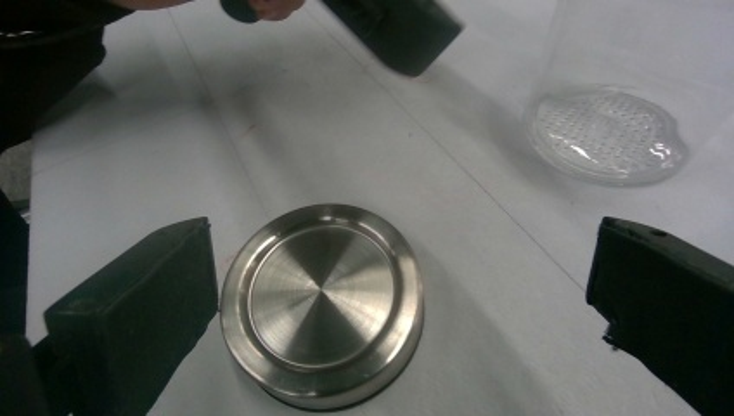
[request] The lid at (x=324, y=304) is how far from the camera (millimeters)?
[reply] 129 mm.
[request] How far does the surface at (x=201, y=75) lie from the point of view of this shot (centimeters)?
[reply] 24.8 cm.
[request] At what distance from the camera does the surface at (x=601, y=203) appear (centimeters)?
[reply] 16.2 cm.
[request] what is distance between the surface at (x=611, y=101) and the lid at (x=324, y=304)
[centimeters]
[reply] 18.4 cm.
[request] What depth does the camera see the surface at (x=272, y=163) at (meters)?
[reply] 0.195 m.
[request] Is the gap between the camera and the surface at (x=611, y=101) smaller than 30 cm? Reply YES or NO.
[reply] YES.
